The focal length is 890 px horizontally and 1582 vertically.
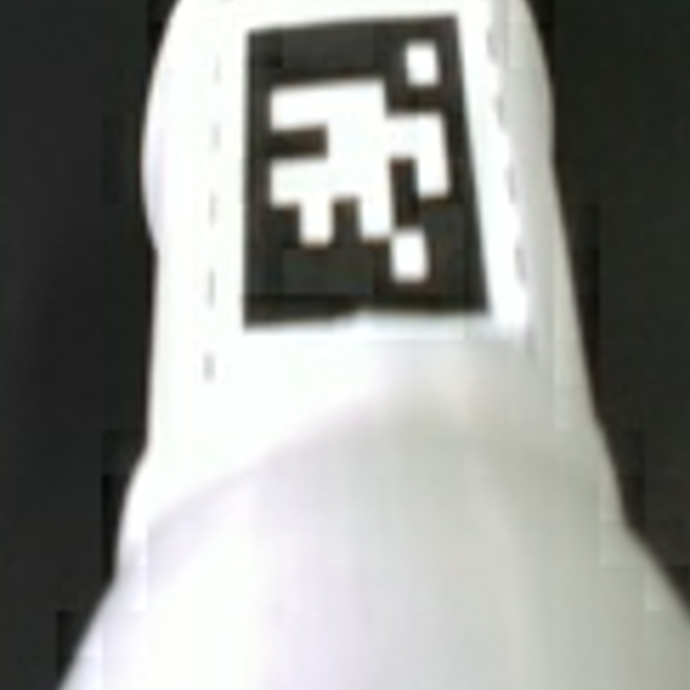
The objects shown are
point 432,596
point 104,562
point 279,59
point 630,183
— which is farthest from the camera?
point 630,183

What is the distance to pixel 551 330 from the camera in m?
0.072

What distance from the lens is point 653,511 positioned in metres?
0.117

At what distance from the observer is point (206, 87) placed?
0.258 feet

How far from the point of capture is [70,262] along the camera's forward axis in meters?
0.118

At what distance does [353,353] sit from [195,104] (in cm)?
2.2

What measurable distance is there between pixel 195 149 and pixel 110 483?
1.64 inches

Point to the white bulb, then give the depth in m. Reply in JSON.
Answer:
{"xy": [342, 466], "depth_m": 0.057}

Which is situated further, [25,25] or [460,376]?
[25,25]

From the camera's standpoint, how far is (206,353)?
6.9cm

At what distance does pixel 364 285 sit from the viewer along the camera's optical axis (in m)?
0.070

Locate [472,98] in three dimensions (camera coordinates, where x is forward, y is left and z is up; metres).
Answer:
(0.078, -0.011, 0.012)

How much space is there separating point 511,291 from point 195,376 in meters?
0.025

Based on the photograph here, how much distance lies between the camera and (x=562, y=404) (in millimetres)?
69

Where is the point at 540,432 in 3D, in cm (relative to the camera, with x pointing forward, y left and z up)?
(6.4, -1.4, -0.3)

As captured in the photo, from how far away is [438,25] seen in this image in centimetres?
8.1

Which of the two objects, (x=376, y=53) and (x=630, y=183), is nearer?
(x=376, y=53)

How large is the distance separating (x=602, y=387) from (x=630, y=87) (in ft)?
0.099
